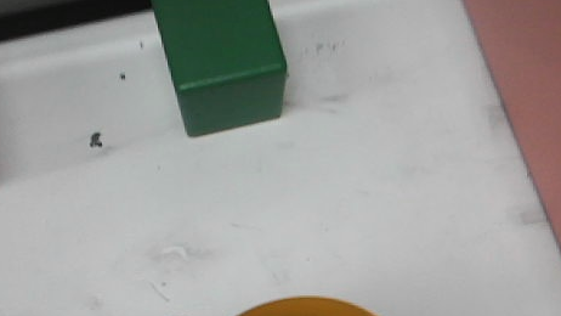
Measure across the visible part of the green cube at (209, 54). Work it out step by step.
True span ≈ 4.8 cm
Endpoints: (169, 65), (278, 36)
Apparent span = √((278 − 169)² + (65 − 36)²) = 113 px
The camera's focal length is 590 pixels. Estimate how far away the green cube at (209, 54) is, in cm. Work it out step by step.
Depth = focal length × true span / apparent span = 590 × 4.8 / 113 = 25.1 cm
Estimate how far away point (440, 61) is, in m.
0.316
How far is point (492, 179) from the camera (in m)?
0.302
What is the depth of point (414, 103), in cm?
30.9
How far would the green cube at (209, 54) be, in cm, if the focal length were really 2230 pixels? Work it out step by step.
Depth = focal length × true span / apparent span = 2230 × 4.8 / 113 = 94.7 cm
